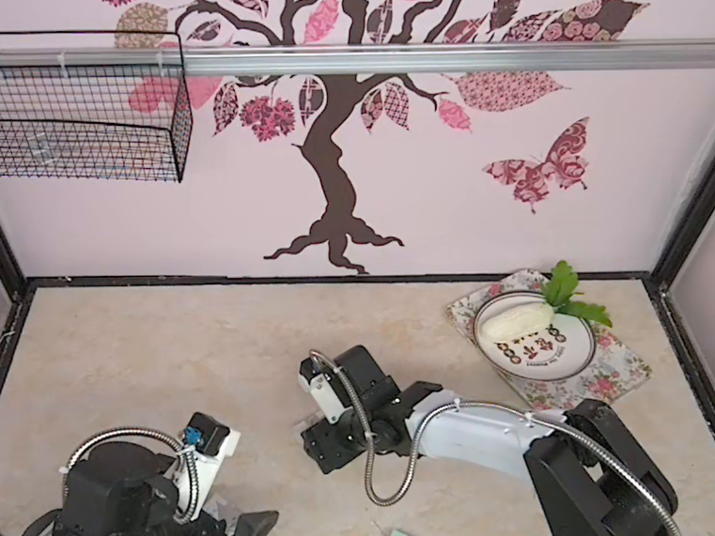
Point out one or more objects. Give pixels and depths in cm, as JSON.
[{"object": "white round printed plate", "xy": [569, 341], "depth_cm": 113.1}, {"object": "white toy radish", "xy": [562, 284], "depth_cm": 116.5}]
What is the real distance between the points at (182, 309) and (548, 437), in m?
0.769
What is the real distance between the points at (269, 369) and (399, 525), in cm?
33.3
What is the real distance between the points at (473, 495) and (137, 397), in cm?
53.0
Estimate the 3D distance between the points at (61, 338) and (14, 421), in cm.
17.1
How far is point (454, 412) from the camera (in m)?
0.684
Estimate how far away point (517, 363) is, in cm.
110.0
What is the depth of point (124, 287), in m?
1.240
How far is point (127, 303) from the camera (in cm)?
120.7
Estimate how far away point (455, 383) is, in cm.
109.7
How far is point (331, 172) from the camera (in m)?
1.122
